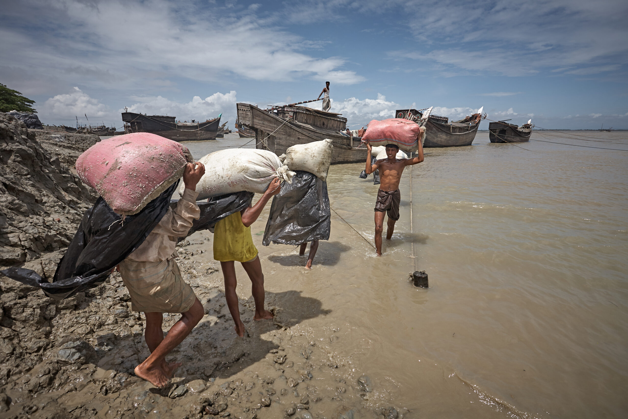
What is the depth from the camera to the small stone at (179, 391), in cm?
177.4
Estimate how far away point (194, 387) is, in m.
1.845
